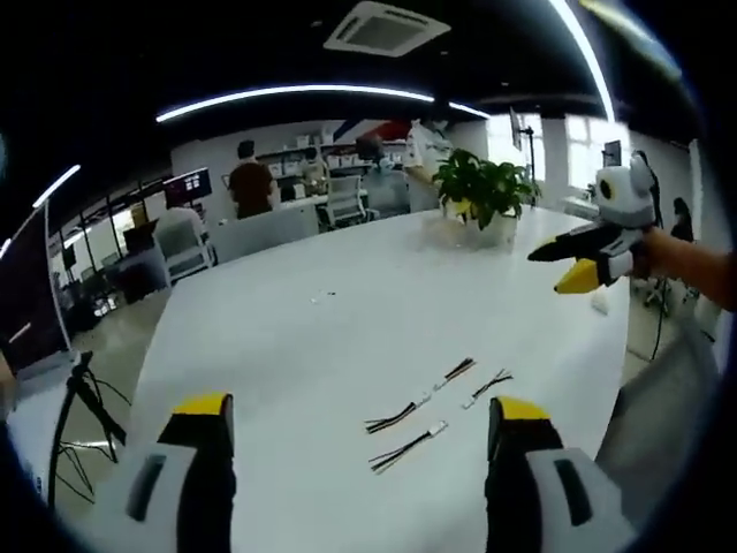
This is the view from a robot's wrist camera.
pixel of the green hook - Can't see any green hook
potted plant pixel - (484, 190)
